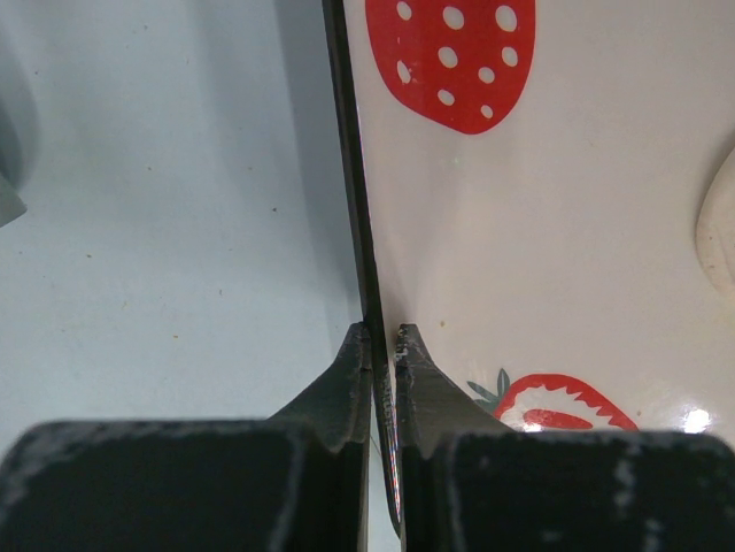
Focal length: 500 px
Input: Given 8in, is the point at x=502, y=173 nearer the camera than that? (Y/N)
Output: Y
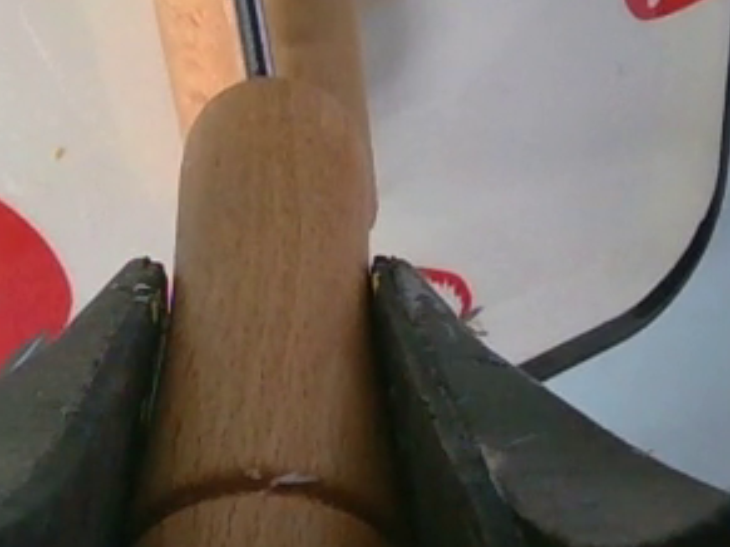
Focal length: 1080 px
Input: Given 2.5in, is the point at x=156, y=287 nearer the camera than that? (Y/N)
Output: N
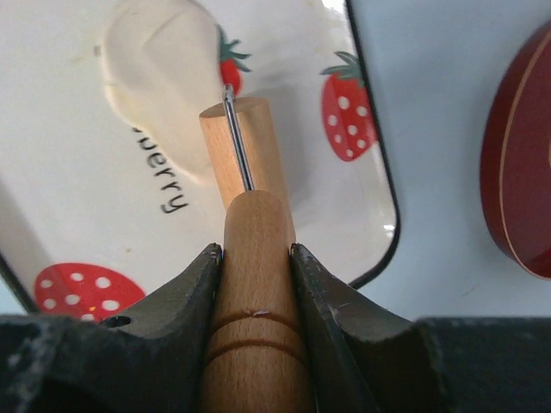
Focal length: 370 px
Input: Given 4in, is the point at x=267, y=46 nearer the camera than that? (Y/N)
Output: N
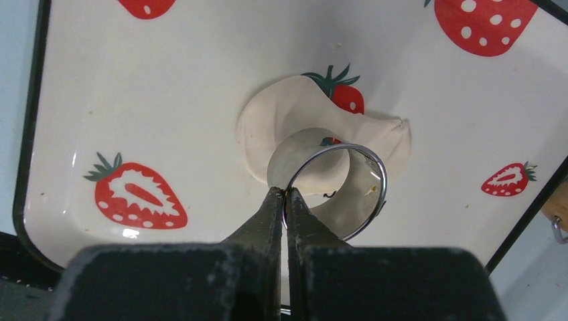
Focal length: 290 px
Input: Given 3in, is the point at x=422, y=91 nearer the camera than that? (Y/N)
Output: N
